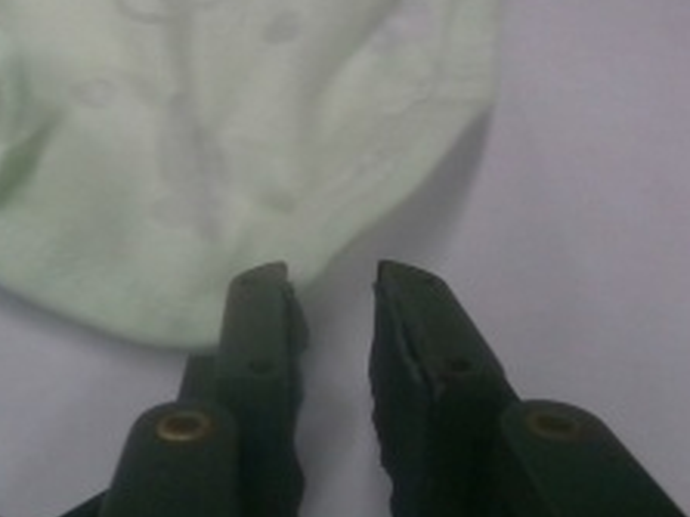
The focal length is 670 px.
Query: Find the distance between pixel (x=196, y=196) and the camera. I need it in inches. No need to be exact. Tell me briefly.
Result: From the lens, pixel (x=196, y=196) is about 4 inches away.
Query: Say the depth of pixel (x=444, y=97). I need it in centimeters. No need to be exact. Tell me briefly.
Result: From the viewpoint of this photo, pixel (x=444, y=97) is 14 centimeters away.
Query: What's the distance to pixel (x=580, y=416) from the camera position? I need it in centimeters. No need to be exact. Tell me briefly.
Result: Pixel (x=580, y=416) sits 7 centimeters from the camera.
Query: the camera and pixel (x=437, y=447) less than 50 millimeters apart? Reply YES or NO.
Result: NO
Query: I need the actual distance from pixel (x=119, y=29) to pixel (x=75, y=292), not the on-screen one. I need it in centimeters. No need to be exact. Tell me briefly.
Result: distance from pixel (x=119, y=29) to pixel (x=75, y=292) is roughly 6 centimeters
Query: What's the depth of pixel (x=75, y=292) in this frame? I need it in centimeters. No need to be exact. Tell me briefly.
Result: From the viewpoint of this photo, pixel (x=75, y=292) is 10 centimeters away.
